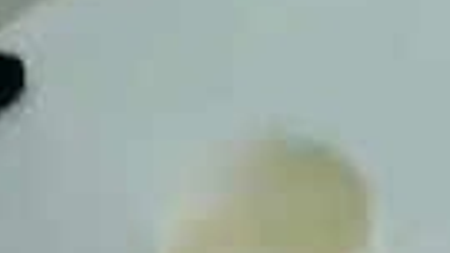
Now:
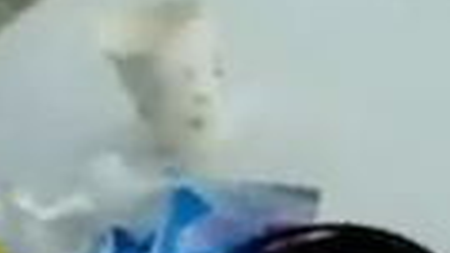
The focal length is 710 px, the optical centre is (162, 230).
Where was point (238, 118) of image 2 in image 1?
out of view
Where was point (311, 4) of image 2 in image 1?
out of view
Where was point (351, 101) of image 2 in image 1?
out of view
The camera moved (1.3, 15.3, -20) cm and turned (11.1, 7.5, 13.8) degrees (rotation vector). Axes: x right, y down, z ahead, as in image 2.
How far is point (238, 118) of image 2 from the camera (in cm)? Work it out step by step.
In image 1: out of view, so can't triangulate
Depth by eye ≈ 44.8 cm
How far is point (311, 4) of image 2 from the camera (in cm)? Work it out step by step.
In image 1: out of view, so can't triangulate
Depth by eye ≈ 54.2 cm
